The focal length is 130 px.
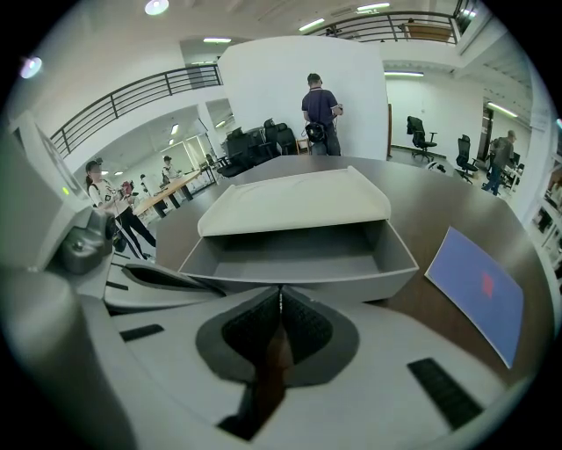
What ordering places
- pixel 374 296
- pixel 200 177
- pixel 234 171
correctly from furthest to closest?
pixel 200 177 > pixel 234 171 > pixel 374 296

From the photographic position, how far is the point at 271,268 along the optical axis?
173mm

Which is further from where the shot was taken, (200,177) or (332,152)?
(200,177)

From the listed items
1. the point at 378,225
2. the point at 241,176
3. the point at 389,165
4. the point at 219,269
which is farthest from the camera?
the point at 241,176

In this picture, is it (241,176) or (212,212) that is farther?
(241,176)

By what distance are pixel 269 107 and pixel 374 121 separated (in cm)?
224.4

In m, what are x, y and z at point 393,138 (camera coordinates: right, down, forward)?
(3.592, -2.690, 3.040)

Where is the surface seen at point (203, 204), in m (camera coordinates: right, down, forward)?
(-0.301, -0.069, 0.460)

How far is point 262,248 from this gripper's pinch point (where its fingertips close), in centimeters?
10.1

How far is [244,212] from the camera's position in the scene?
0.180m

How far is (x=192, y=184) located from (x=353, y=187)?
469.2 centimetres

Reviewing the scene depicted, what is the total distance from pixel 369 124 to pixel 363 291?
2569 mm

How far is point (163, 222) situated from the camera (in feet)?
1.389

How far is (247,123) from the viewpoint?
3.147 m

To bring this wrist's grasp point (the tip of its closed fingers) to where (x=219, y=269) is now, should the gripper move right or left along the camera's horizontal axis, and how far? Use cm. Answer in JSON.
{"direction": "left", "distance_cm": 9.0}

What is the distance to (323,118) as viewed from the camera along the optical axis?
1350 millimetres

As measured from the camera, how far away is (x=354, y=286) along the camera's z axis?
0.367 ft

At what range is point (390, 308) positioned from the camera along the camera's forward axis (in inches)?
3.96

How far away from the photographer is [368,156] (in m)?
1.933

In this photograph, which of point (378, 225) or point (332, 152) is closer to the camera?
point (378, 225)

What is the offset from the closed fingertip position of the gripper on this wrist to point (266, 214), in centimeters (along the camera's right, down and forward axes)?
(-1.2, -6.3, 5.8)

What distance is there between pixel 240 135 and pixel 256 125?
1257 millimetres

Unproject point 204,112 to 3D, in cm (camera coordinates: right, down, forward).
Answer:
(-214.8, -302.5, 271.1)

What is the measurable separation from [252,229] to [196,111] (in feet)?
16.536

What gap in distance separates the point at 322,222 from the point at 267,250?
0.332 feet

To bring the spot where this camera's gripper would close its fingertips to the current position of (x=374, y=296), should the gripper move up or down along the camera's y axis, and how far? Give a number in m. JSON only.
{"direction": "down", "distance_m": 0.031}

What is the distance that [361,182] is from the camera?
0.171 meters
